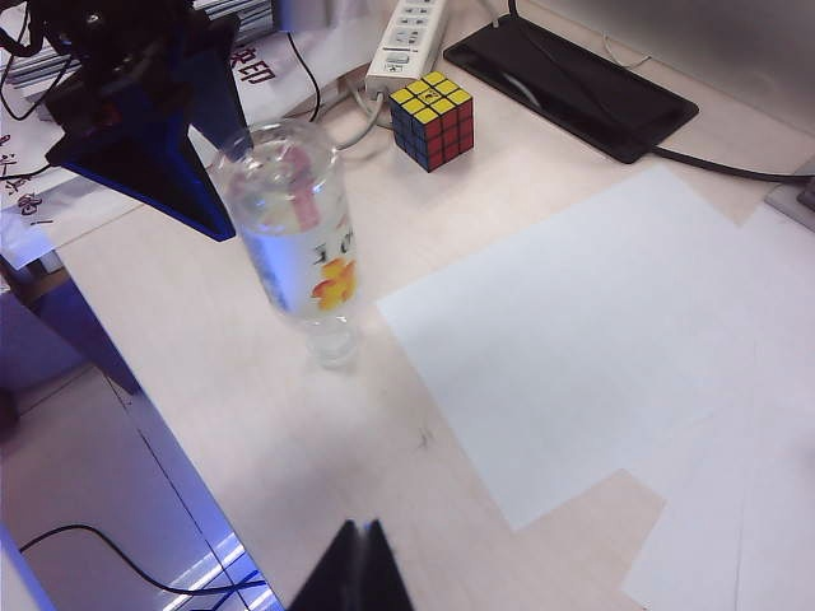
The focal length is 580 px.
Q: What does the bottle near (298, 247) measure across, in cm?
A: Close to 6.1 centimetres.
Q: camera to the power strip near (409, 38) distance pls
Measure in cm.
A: Looks like 62.5 centimetres.
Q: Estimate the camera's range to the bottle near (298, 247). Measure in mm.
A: About 314 millimetres from the camera.
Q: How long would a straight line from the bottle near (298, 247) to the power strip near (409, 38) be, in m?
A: It's about 0.406 metres.
